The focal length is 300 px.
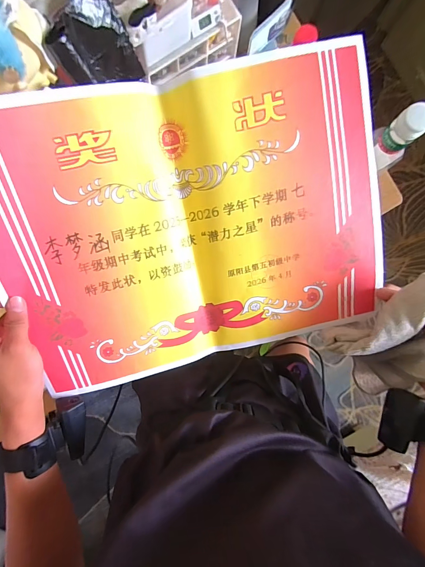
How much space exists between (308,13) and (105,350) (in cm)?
161.5

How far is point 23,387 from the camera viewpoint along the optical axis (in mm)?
254

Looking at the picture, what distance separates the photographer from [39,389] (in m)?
0.271

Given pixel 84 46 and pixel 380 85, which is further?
pixel 380 85

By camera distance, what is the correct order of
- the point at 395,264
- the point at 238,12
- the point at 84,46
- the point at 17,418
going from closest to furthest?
the point at 17,418 → the point at 84,46 → the point at 238,12 → the point at 395,264

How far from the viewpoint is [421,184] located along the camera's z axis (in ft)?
5.222

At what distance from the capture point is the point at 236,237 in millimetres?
340

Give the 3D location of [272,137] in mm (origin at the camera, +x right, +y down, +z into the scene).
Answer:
(54, -136, 324)

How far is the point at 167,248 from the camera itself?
32.4cm

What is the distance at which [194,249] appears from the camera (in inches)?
13.75

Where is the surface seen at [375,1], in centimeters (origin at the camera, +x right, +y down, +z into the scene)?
(67.2, -118.0, 157.6)

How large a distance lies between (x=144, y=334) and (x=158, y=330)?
17 mm

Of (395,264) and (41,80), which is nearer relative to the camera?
(41,80)

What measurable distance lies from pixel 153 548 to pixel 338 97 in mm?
428

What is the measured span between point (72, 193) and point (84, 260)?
6.3cm

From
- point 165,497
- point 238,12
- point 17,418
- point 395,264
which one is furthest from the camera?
point 395,264

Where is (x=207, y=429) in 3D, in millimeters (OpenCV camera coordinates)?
(-6, 156, 303)

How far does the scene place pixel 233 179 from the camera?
0.323m

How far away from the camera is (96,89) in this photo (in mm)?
294

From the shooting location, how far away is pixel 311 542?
0.653ft

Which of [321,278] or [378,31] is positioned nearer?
[321,278]

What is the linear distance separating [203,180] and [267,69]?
106 millimetres

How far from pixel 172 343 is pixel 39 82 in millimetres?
365
